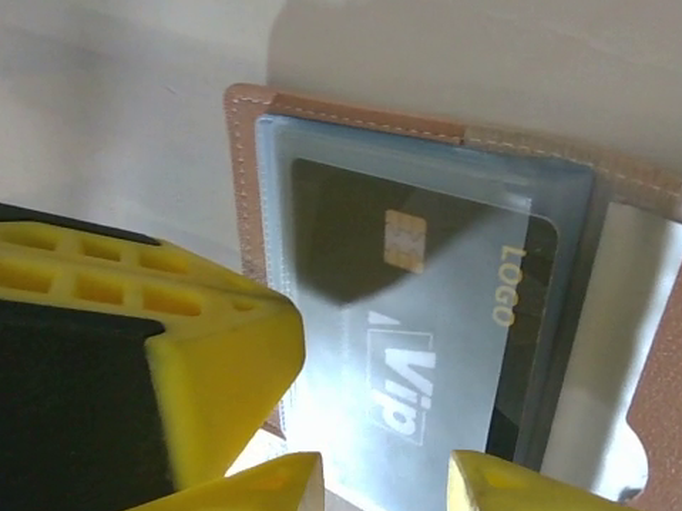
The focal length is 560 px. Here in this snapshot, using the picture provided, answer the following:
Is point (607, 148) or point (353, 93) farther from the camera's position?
point (353, 93)

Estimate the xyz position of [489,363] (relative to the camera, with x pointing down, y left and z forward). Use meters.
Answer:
(0.020, -0.028, 0.103)

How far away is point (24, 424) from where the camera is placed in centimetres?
8.4

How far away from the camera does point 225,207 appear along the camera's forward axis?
15.7cm

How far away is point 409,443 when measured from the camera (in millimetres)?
124

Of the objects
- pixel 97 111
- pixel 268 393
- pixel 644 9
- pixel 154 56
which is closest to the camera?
pixel 644 9

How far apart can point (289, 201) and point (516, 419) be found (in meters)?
0.06

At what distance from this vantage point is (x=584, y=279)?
0.09 metres

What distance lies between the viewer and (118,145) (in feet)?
0.59

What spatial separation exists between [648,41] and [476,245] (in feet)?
0.13

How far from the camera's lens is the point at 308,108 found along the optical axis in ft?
0.41

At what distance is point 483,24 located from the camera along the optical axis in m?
0.10

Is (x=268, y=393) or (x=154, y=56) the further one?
(x=154, y=56)

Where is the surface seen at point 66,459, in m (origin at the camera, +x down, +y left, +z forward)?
(0.032, 0.042, 0.088)

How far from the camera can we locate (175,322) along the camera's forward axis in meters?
0.09

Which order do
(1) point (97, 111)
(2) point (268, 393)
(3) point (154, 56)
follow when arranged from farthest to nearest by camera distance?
1. (1) point (97, 111)
2. (3) point (154, 56)
3. (2) point (268, 393)

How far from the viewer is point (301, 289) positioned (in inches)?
5.03

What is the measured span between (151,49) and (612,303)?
0.13 metres

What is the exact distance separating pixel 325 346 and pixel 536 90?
0.07 metres

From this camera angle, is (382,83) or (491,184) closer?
(491,184)

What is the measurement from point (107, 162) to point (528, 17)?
143 mm

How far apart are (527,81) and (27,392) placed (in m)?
0.09

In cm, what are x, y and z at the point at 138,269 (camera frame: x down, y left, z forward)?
(0.3, 3.9, 11.2)
